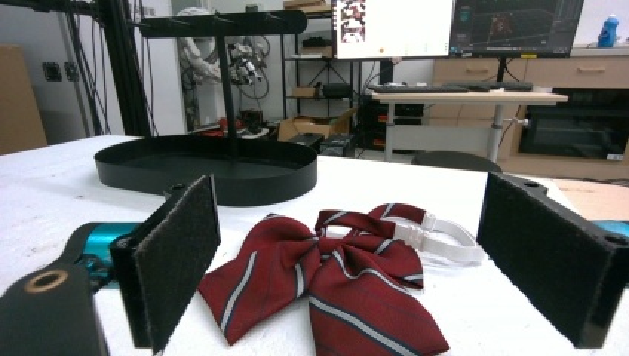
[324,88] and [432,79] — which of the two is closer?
[432,79]

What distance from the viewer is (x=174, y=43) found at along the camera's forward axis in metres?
2.583

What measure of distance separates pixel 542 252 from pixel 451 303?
133mm

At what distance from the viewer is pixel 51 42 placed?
6.359 feet

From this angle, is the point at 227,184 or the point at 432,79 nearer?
the point at 227,184

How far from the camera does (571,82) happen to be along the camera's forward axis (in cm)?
212.2

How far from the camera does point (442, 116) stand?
2439mm

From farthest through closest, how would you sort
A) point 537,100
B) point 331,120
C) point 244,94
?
point 244,94 > point 331,120 > point 537,100

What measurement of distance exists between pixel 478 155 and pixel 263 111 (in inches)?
98.06

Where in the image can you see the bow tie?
(334, 276)

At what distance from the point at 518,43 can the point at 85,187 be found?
1.918 metres

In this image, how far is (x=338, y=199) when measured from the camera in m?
0.340

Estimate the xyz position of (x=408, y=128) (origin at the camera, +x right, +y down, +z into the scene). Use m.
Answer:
(0.574, -0.299, 1.956)

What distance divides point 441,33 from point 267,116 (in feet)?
7.921

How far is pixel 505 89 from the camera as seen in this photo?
1.599 meters

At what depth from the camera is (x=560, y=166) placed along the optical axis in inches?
91.32

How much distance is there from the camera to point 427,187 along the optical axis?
367 millimetres

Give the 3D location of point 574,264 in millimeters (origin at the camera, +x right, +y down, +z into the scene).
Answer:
(54, 18, 67)
